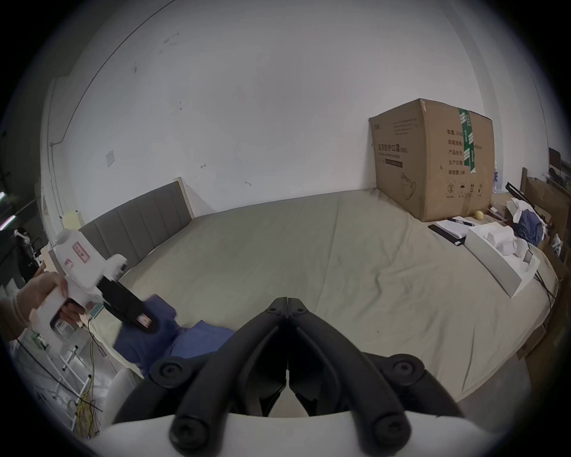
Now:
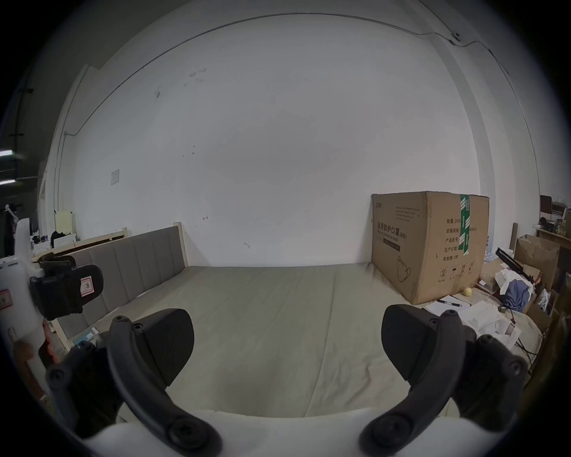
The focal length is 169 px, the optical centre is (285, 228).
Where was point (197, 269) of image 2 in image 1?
[203, 217]
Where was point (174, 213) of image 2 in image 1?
[174, 171]
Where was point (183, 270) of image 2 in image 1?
[190, 222]
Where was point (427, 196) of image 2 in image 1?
[421, 103]
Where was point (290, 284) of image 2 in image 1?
[293, 211]
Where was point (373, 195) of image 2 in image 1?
[370, 119]
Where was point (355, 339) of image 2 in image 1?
[361, 251]
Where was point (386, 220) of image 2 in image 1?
[386, 140]
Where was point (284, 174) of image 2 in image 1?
[274, 107]
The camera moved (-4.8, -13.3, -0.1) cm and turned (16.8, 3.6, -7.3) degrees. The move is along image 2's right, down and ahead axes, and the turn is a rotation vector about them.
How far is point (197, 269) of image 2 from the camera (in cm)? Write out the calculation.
In image 1: (203, 217)
Lens distortion: too large to triangulate
Estimated depth ≈ 120.9 cm
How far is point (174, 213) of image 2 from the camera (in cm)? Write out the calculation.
In image 1: (174, 171)
Lens distortion: too large to triangulate
Estimated depth ≈ 125.5 cm
